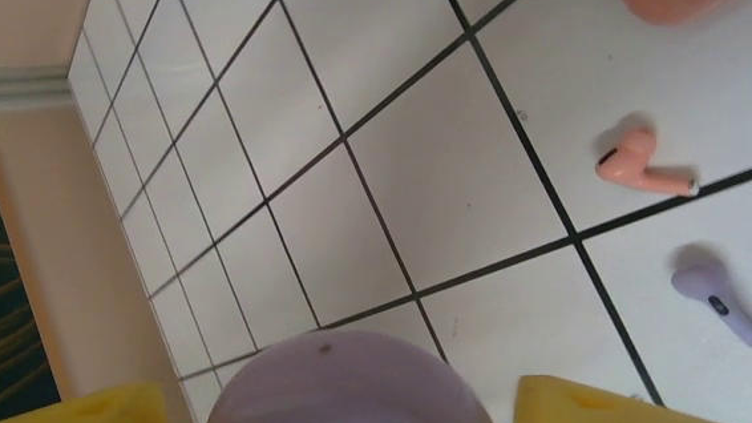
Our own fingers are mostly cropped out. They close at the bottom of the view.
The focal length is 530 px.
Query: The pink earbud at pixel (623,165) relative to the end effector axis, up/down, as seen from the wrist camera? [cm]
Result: up by 0.4
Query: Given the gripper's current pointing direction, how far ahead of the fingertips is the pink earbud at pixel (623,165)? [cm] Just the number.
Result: 10.7
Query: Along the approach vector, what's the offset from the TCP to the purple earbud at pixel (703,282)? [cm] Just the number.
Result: 8.0
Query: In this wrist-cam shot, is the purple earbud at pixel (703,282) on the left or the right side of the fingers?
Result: right
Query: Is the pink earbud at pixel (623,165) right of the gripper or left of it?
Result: right
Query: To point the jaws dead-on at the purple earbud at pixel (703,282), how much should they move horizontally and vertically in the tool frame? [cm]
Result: right by 12.6, down by 2.8
